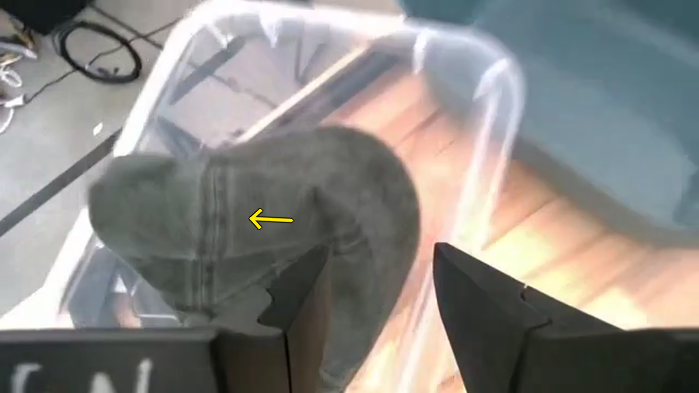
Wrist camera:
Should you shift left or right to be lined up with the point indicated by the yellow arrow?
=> left
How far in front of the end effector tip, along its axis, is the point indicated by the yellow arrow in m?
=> 0.034 metres
